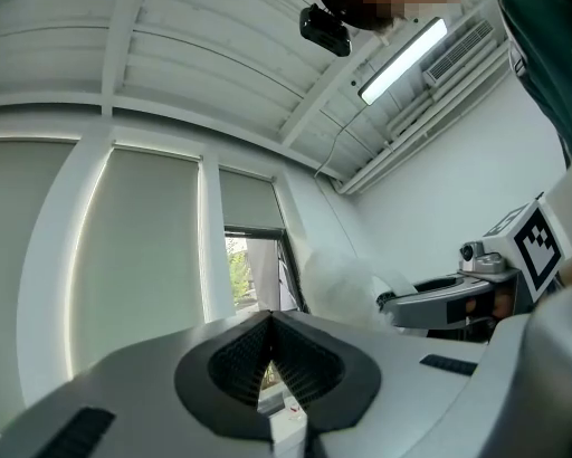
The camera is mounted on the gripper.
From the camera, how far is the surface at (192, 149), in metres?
1.218 metres
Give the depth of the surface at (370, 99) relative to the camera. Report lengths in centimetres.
123.6 centimetres
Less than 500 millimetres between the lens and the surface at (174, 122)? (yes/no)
no
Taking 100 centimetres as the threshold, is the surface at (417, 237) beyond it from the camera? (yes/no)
yes
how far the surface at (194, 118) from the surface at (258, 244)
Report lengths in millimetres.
1324 millimetres
